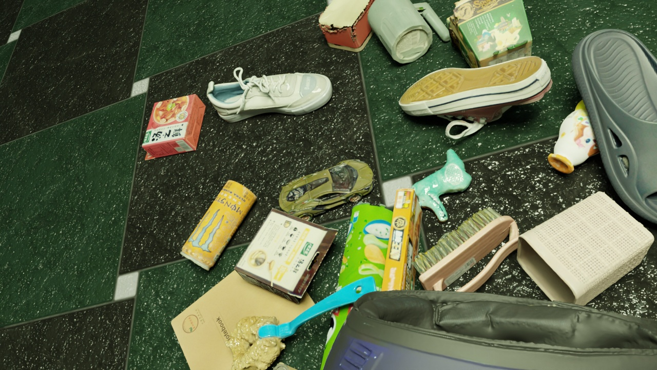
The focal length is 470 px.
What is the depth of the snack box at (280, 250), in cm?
69.7
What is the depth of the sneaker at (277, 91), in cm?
87.5
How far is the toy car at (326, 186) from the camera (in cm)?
75.0
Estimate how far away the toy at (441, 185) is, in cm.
68.5
